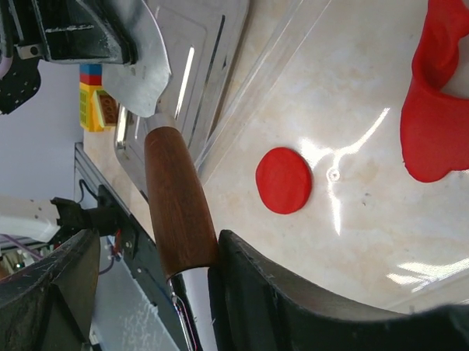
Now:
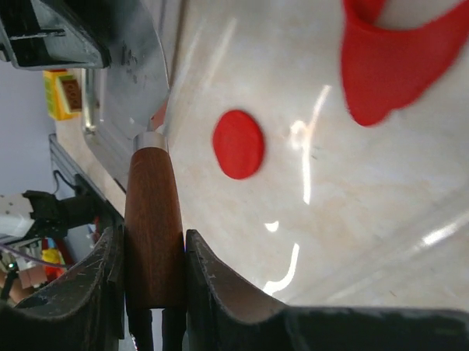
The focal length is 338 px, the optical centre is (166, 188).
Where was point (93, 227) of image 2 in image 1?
[112, 238]
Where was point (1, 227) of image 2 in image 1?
[28, 230]
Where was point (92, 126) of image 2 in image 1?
[124, 141]
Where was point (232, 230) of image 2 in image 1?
hidden
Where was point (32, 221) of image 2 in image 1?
[58, 228]
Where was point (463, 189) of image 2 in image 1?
out of view
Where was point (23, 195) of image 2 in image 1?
[51, 201]
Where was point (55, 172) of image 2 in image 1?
[80, 181]
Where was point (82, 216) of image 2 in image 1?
[105, 227]
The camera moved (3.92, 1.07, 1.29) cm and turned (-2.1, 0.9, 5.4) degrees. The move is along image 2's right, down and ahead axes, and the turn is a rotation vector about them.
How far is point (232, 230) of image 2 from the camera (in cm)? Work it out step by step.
Match in image 1: hidden, so can't triangulate
Depth by eye ≈ 35.0 cm
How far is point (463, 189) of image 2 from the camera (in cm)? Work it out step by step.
Match in image 1: out of view, so can't triangulate
Depth by eye ≈ 17.8 cm
